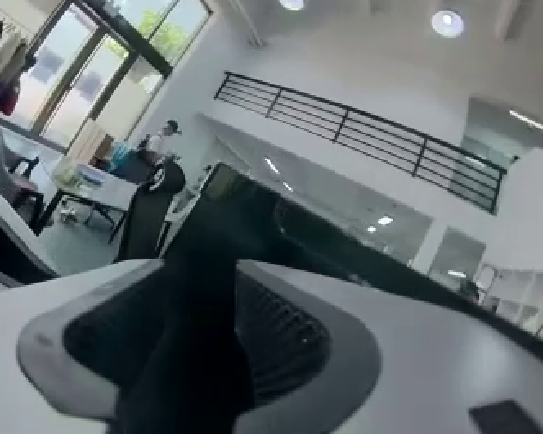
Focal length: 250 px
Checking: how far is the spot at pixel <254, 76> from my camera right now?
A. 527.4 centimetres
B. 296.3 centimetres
A

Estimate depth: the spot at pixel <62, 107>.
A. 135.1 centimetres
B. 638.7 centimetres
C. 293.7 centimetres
C

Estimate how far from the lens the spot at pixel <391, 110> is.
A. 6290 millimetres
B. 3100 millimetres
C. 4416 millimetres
C

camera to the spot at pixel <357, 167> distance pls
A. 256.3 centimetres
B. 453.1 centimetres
B

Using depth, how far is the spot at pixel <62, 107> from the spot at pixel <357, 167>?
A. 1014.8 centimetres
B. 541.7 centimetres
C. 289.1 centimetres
B

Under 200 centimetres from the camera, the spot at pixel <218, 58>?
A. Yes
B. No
B

